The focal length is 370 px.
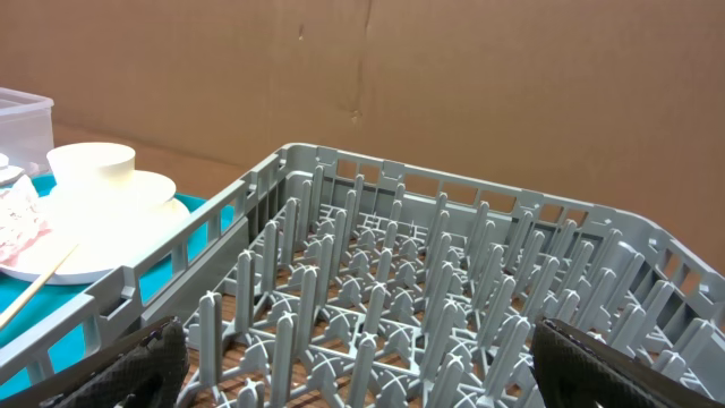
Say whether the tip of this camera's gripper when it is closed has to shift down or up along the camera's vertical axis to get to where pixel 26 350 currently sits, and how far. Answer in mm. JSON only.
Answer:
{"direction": "down", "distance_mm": 35}

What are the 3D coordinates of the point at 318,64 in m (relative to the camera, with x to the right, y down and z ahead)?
(-0.062, -0.213, 0.567)

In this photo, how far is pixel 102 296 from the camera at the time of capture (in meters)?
0.22

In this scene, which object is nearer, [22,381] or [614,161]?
[22,381]

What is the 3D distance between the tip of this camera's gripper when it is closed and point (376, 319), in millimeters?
217

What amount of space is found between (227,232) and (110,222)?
0.13 metres

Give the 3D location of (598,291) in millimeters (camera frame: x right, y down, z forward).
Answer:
(243, 91, 370)

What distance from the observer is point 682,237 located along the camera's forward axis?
527mm

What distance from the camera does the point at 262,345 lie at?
27.2 cm

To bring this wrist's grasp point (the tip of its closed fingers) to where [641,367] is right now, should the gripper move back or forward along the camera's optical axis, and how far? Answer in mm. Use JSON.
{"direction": "back", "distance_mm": 29}

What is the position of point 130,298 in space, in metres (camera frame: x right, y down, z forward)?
(-0.147, 0.062, 0.235)

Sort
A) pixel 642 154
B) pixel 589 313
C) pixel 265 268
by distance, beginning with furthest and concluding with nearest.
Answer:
pixel 642 154, pixel 589 313, pixel 265 268

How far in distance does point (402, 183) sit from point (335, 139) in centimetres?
16.3

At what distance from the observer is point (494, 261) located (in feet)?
1.17

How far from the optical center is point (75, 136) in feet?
2.25

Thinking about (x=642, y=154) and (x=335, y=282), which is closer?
(x=335, y=282)

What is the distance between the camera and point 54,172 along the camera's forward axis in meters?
0.37

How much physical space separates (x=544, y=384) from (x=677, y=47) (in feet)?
1.83

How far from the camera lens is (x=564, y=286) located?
42.8 cm

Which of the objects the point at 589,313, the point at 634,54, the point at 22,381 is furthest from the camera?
the point at 634,54

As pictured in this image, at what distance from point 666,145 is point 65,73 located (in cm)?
100.2

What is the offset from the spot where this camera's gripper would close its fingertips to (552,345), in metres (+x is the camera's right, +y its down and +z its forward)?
(0.046, -0.001, -0.009)

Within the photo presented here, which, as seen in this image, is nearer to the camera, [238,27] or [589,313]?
[589,313]

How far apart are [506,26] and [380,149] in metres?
0.24

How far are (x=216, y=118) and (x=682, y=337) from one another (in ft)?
2.25

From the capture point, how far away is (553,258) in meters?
0.35

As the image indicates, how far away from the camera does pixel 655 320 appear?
0.38 metres
